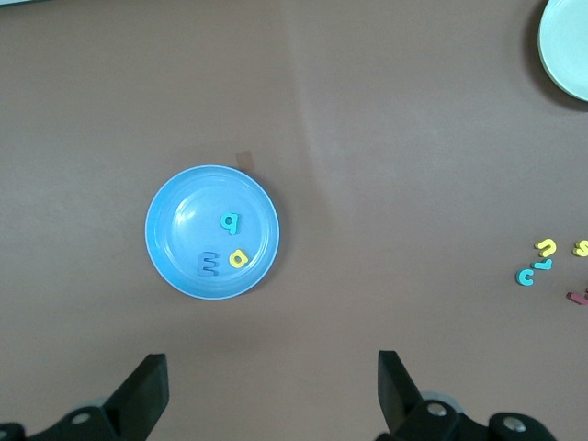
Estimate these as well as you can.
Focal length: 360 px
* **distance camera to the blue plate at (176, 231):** 0.541 metres
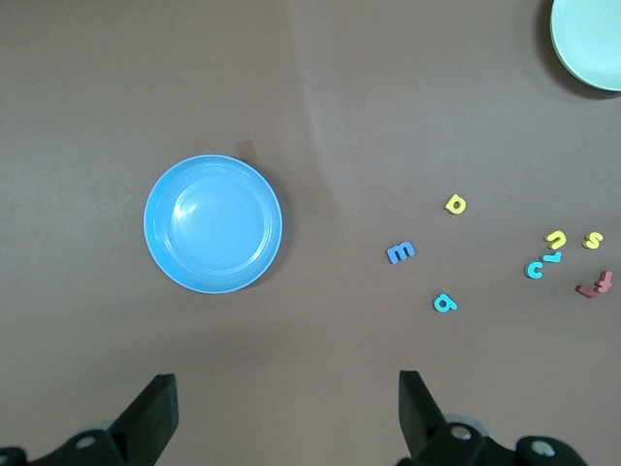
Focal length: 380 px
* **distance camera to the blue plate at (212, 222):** 0.553 metres
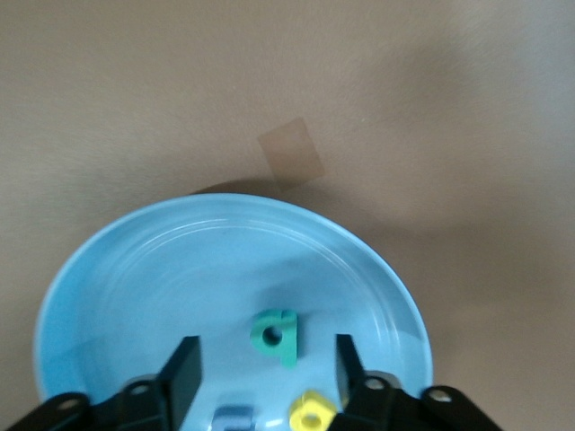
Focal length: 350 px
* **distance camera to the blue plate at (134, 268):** 0.175 metres
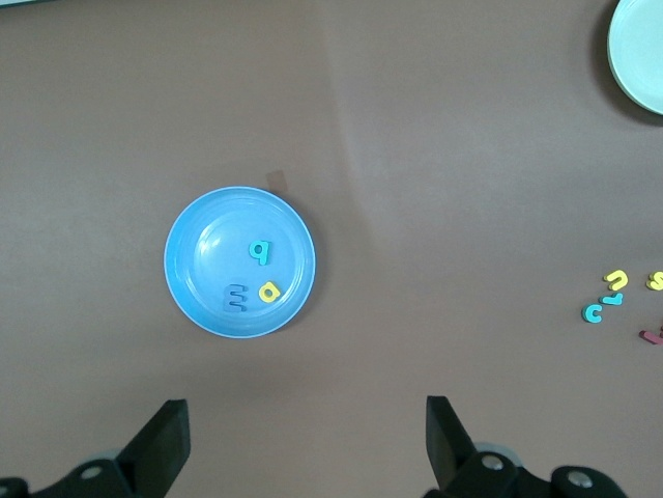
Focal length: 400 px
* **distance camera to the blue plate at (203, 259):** 0.541 metres
